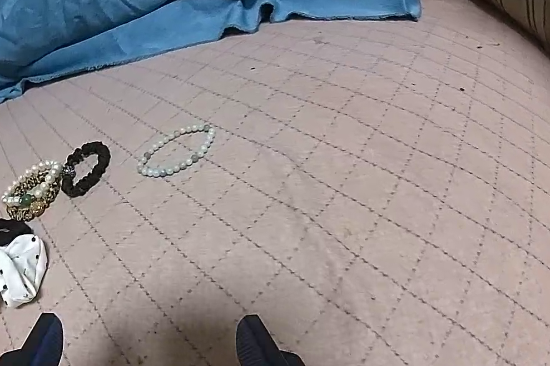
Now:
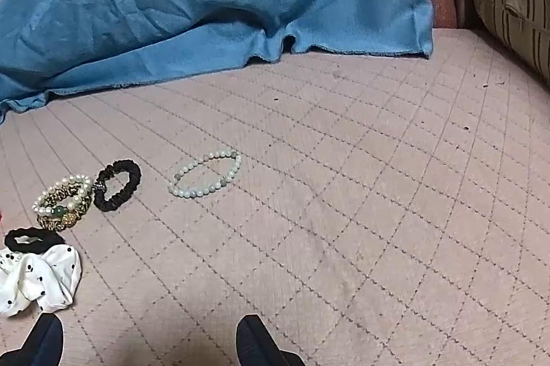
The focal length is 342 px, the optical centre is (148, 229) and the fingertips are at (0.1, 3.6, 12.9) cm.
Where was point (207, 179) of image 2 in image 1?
[178, 156]
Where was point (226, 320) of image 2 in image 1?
[196, 309]
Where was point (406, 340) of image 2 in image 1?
[404, 327]
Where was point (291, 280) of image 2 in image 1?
[269, 262]
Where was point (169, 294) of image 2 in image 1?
[135, 282]
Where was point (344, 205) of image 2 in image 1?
[329, 176]
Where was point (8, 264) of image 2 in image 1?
out of view
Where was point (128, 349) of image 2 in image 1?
[92, 343]
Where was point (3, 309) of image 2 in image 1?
out of view
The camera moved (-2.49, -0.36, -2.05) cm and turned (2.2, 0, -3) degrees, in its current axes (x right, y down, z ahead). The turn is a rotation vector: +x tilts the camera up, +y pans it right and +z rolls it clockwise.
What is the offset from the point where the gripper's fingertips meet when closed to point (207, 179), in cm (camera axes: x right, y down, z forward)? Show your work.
Match in image 1: (178, 156)
Lens distortion: small
Without the rotation = (178, 156) rotated by (-2.2, 0, 3) degrees = (181, 171)
Disparity in x = 181 - 207 = -26 px
Pixels from centre = 181 - 148 = 33 px
Depth = (focal length * move right - pixels from centre * move ahead) / disparity = (342 * (-2.49) - 33 * (-2.05)) / (-26) = (-851.58 - (-67.65)) / (-26) = -783.93 / (-26) = 30.2 cm
Right of the camera = (x - centre x) * depth / focal length = (207 - 148) * 30.2 / 342 = 5.2 cm
Down from the camera = (y - centre y) * depth / focal length = (179 - 229) * 30.2 / 342 = -4.4 cm
Offset = (right, down, depth) - fingertips = (5.2, -4.4, 30.2) - (0.1, 3.6, 12.9) = (5.1, -8.0, 17.3) cm
Between the fingers? no
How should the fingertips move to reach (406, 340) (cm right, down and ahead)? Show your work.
Match in image 1: (404, 327)
Lens distortion: too large to triangulate
Estimated depth ~ 14.6 cm
Right of the camera ~ 14.7 cm
Down from the camera ~ 6.3 cm
Offset = (right, down, depth) - fingertips = (14.7, 6.3, 14.6) - (0.1, 3.6, 12.9) = (14.6, 2.7, 1.7) cm
Between the fingers? no
